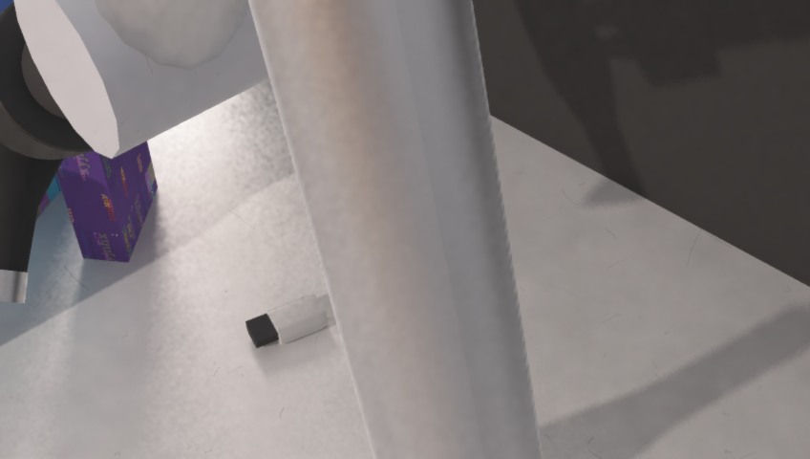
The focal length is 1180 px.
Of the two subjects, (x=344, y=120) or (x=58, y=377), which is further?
(x=58, y=377)

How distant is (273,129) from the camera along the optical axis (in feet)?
3.473

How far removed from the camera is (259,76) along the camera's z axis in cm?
46.6

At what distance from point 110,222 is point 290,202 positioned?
156 mm

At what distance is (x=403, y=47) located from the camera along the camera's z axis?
292 mm

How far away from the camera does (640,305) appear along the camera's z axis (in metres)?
0.916

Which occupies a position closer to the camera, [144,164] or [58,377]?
[58,377]

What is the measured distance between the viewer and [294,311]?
0.893 m

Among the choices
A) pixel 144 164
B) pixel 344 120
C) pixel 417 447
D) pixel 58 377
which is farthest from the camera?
pixel 144 164

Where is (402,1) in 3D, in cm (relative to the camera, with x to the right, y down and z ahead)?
(-0.1, -5.5, 28.6)

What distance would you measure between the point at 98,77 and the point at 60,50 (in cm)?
3.1

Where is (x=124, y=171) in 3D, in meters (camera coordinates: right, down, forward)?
(-0.219, -0.045, 0.921)

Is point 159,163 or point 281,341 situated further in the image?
point 159,163

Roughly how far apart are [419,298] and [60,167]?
0.606 metres

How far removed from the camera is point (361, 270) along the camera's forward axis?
334 mm

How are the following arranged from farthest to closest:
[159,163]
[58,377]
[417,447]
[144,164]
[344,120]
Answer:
1. [159,163]
2. [144,164]
3. [58,377]
4. [417,447]
5. [344,120]

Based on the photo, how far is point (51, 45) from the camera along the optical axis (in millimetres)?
444

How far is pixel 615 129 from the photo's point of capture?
97.1 centimetres

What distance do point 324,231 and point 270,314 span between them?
565 mm

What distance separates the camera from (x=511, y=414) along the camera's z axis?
375 mm

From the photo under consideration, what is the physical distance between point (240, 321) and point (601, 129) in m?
0.337

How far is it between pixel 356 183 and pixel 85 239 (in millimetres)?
666

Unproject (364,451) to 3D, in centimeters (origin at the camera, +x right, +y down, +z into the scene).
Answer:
(-2.9, 15.6, 82.8)
